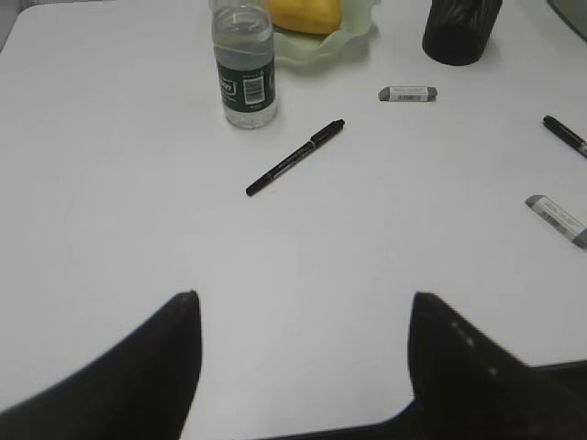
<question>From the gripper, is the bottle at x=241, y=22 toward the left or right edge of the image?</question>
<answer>left</answer>
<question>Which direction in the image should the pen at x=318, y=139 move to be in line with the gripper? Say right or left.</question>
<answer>left</answer>
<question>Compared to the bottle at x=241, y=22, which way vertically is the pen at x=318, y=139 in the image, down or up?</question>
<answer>down</answer>
